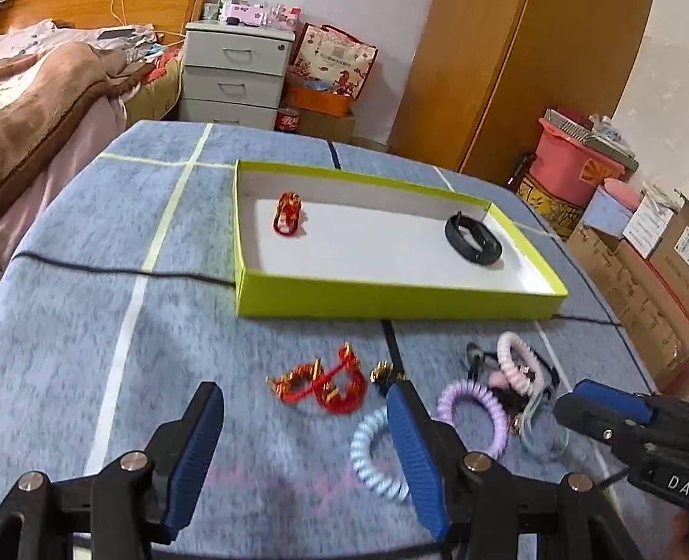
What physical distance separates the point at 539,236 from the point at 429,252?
0.765ft

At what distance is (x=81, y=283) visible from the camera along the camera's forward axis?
0.597 ft

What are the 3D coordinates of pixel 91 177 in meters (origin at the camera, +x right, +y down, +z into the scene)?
(-0.225, -0.096, 0.267)

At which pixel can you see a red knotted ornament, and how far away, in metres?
(289, 215), 0.281 metres

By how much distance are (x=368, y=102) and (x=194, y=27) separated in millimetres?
989

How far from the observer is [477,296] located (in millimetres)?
245

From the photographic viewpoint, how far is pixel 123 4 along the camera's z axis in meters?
1.105

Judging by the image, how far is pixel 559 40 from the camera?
2.810ft

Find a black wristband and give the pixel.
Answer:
(473, 238)

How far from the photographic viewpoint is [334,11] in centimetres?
141.4

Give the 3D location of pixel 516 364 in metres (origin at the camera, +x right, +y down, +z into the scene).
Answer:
(0.125, 0.058, 0.240)

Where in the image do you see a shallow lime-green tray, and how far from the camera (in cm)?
(400,304), 23.0 cm

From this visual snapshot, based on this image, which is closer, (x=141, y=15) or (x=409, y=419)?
(x=409, y=419)

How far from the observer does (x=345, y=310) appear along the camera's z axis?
222mm

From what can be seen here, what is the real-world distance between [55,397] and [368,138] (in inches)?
77.13

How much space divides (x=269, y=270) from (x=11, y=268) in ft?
0.584

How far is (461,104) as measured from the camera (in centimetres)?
114.8

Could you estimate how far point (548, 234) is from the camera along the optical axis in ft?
1.540

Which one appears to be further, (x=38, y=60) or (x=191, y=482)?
(x=38, y=60)

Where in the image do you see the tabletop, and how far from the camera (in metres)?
[68, 349], 0.149 metres

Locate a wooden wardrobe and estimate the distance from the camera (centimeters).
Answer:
[536, 30], 84.2 centimeters

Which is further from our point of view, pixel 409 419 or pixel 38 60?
pixel 38 60

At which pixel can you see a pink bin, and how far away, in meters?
[580,162], 0.948 meters
